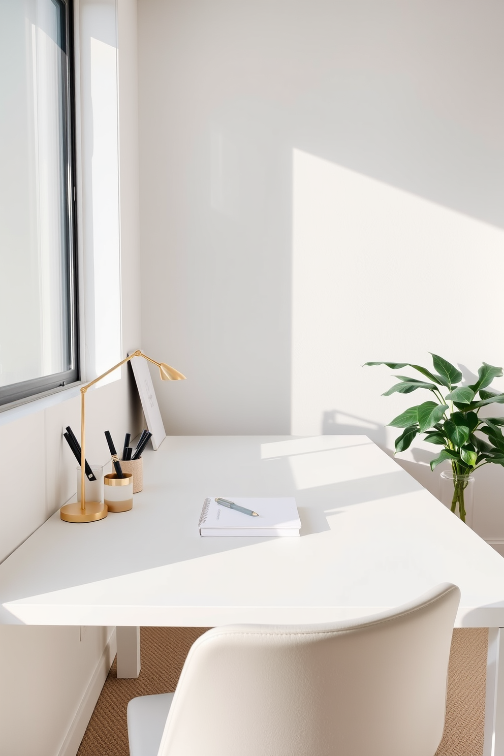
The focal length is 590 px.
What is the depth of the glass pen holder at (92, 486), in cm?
136.7
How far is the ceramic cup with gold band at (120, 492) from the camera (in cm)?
138.6
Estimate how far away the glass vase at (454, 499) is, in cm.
227.9
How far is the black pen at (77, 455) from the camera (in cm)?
135.4
